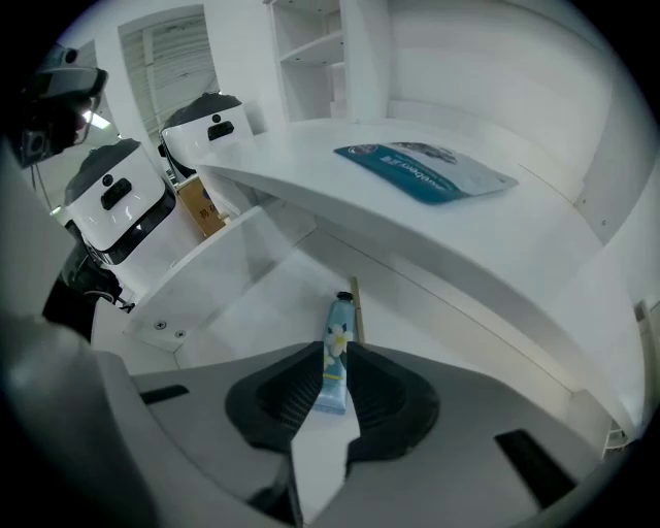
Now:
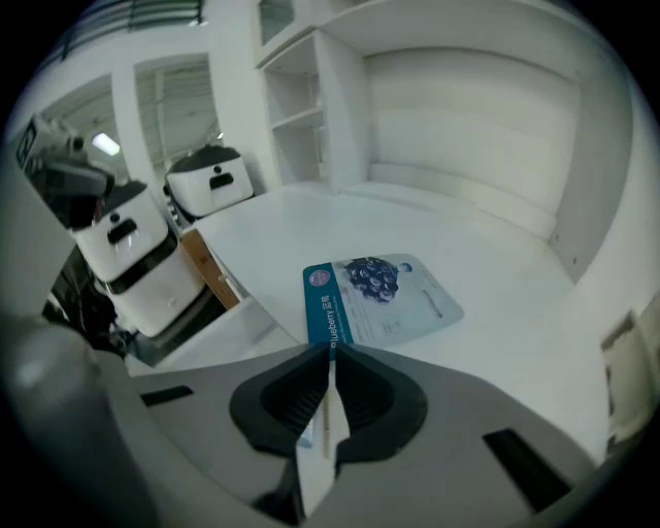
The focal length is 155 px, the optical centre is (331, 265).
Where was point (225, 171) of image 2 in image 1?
[224, 120]
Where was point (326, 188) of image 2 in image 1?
[342, 119]
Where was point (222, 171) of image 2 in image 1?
[221, 120]
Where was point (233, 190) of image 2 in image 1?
[234, 138]
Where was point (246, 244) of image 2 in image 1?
[254, 151]
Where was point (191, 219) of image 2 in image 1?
[188, 173]
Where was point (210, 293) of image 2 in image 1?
hidden
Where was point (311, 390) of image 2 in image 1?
on the gripper
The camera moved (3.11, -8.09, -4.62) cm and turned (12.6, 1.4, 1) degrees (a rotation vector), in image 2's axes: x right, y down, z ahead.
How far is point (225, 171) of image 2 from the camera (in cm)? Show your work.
In image 1: (224, 120)
Lens distortion: too large to triangulate
Estimated depth ~ 80.3 cm
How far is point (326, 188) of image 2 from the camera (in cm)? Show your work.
In image 1: (342, 119)
Lens distortion: too large to triangulate
Estimated depth ~ 52.2 cm
